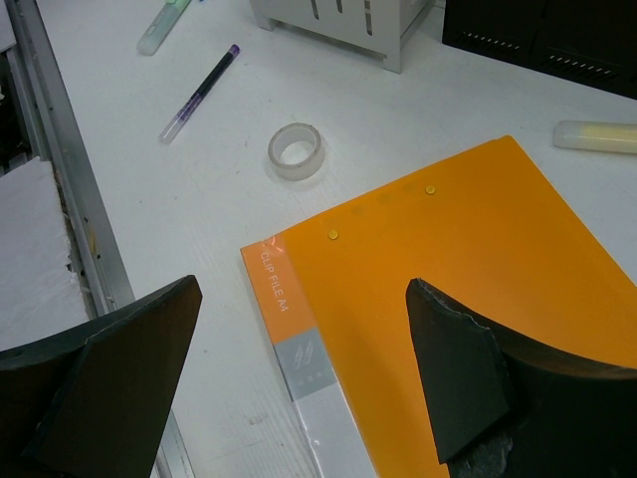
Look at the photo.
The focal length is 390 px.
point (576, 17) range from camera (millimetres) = 299
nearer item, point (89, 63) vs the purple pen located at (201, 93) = purple pen located at (201, 93)
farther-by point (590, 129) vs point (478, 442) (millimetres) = 220
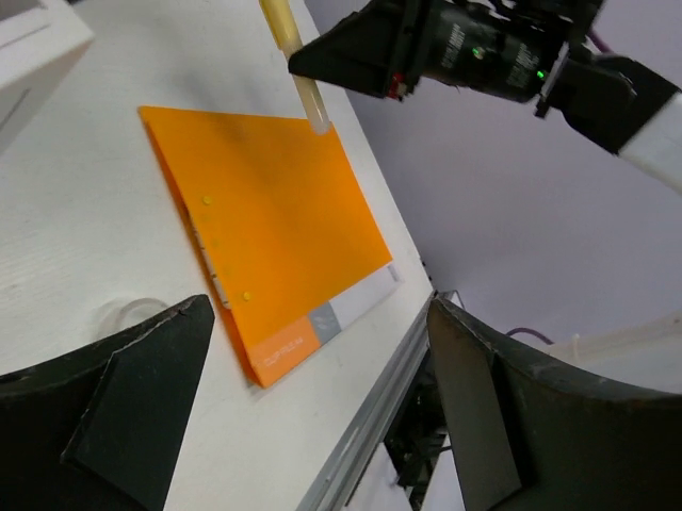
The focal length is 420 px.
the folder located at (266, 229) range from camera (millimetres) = 404
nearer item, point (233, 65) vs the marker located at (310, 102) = marker located at (310, 102)
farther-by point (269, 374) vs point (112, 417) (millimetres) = 261
